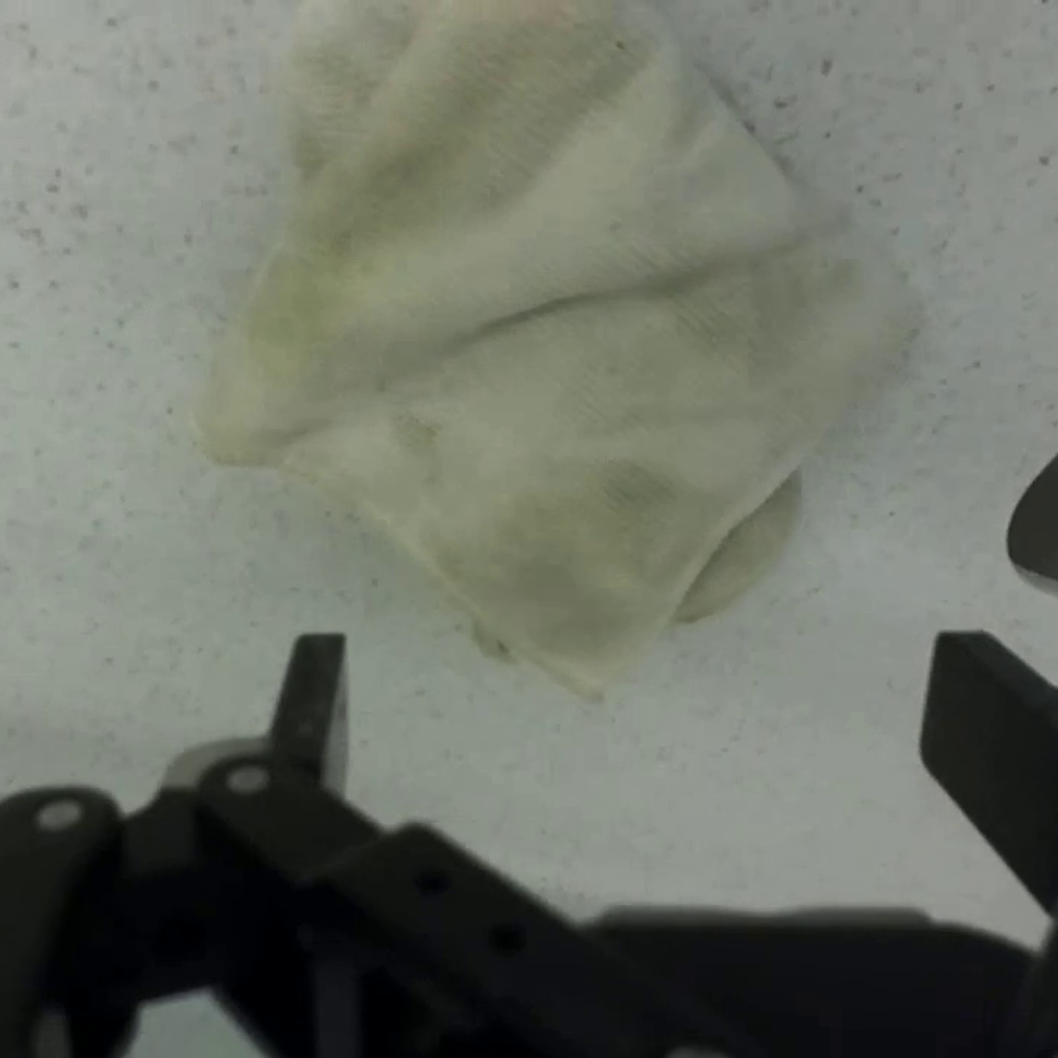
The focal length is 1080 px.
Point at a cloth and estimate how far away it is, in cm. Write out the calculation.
Position in the image: (572, 321)
Opposite edges: (379, 523), (683, 58)
Size in pixels = √((683 - 379)² + (523 - 58)²) = 556 px
Actual size ≈ 13.1 cm
Depth = focal length × actual size / size in pixels = 1080 × 13.1 / 556 = 25.4 cm
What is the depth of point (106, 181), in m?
0.224
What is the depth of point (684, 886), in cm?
44.8
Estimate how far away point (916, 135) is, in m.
0.229
